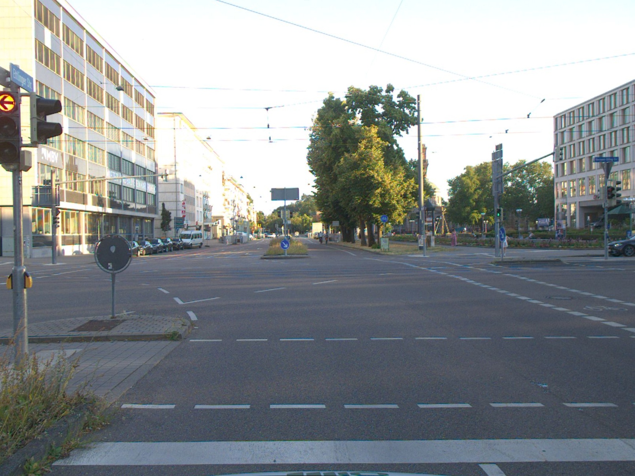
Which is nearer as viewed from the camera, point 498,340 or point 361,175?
point 498,340

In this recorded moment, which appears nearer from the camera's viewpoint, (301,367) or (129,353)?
(301,367)

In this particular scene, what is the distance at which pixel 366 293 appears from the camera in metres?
16.9

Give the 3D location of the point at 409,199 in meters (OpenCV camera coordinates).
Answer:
(8.70, -3.48, 60.49)

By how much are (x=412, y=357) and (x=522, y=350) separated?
1703 millimetres

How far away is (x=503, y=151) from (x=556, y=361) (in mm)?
37180

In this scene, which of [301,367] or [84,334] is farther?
[84,334]

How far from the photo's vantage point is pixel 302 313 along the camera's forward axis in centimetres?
1296

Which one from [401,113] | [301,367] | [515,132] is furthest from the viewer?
[401,113]

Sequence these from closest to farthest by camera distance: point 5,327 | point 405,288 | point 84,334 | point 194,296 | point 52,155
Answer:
point 84,334
point 5,327
point 194,296
point 405,288
point 52,155

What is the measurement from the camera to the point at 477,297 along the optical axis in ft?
51.6

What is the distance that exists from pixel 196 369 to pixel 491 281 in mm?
13786

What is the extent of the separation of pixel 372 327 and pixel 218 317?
317 cm

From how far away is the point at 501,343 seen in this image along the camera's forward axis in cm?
954

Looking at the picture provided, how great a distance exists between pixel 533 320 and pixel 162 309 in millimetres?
7540

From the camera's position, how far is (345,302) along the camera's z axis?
49.0 ft

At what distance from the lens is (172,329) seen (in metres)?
10.0

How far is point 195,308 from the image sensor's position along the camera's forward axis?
13868 mm

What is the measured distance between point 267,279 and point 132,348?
41.0ft

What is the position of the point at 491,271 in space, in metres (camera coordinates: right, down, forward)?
(6.27, 1.13, 23.21)

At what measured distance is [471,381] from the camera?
7.08 metres

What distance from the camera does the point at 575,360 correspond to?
326 inches

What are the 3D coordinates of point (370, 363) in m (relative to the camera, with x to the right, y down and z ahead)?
(0.66, 1.49, 7.96)
